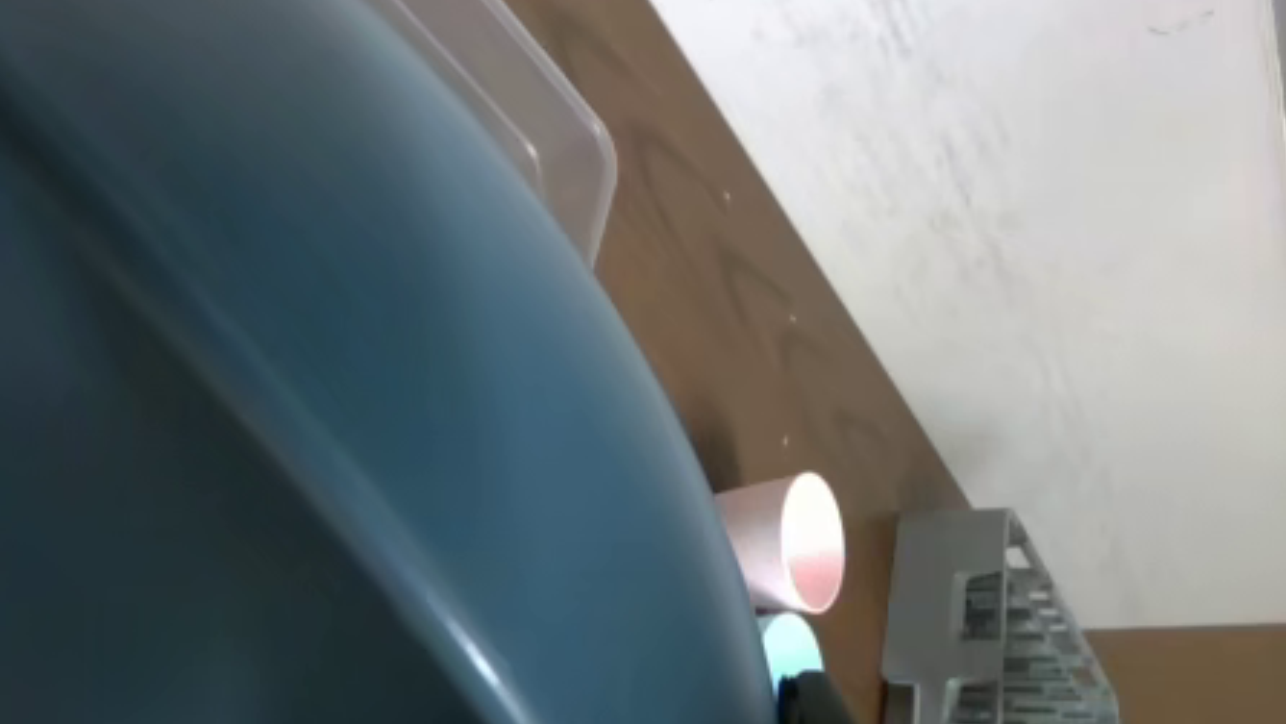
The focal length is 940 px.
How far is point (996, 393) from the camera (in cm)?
89.5
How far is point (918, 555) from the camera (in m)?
0.835
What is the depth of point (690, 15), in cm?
62.2
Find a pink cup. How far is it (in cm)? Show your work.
Location: (785, 529)
Opposite edges: (769, 481), (813, 613)
Apparent span = sqrt((813 - 769)**2 + (613 - 481)**2) = 139 px
True span ~ 7.7 cm
Distance = focal length * true span / apparent span = 940 * 7.7 / 139 = 52.1 cm
